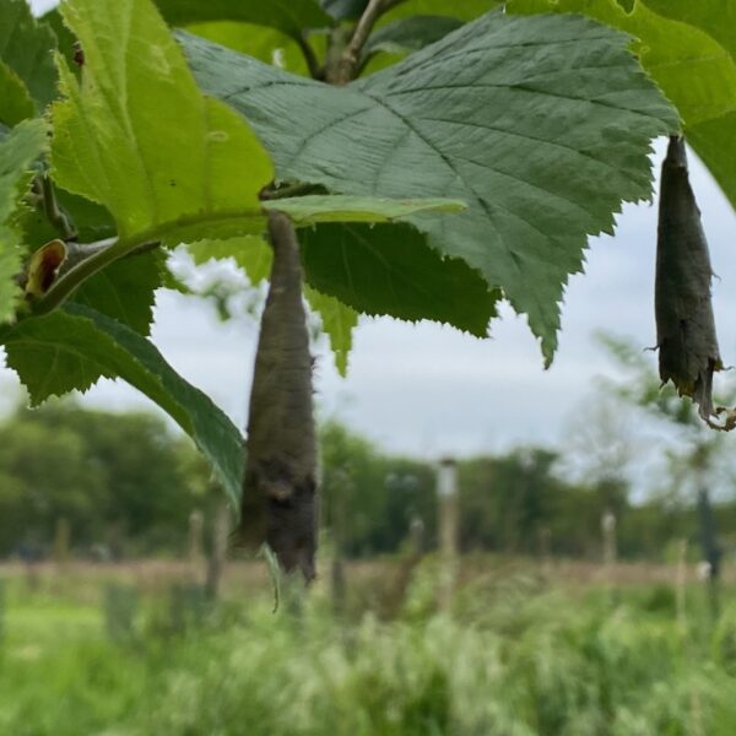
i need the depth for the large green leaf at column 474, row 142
Roughly 23.1 cm.

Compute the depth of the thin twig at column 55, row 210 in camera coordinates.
Roughly 25.9 cm.

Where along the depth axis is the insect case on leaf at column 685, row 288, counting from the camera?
Roughly 24.5 cm.

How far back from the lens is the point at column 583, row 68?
Roughly 23.6 cm.

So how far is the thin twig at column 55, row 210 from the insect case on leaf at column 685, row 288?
Roughly 9.3 cm.

